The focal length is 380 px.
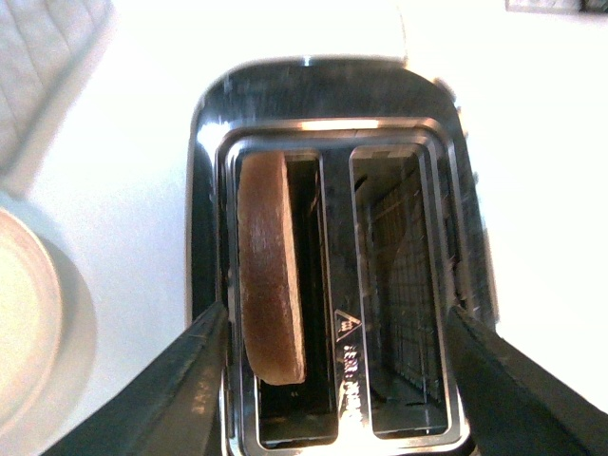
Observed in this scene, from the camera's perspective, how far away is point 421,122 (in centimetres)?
20.0

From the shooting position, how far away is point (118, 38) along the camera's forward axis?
403 millimetres

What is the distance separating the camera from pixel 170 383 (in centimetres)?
6.9

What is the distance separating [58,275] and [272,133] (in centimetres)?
26.6

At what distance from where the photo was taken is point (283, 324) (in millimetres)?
145

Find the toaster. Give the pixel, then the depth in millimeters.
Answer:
[338,133], 197 millimeters

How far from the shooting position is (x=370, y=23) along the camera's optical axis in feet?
1.401

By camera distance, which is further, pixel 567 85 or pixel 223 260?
pixel 567 85

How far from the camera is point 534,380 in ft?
0.235

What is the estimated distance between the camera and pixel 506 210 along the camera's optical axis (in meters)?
0.402

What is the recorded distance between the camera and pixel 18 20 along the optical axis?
14.39 inches

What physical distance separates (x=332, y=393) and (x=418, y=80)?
0.169 m

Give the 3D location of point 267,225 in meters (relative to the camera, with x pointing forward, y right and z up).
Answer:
(0.150, -0.014, 0.003)

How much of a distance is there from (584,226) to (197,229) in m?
0.419

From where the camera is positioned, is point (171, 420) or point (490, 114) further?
point (490, 114)

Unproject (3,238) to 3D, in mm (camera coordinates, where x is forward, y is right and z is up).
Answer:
(347, -279, -6)

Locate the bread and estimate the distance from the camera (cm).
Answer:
(269, 281), 14.6 cm

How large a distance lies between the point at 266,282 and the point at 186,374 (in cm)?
7.5
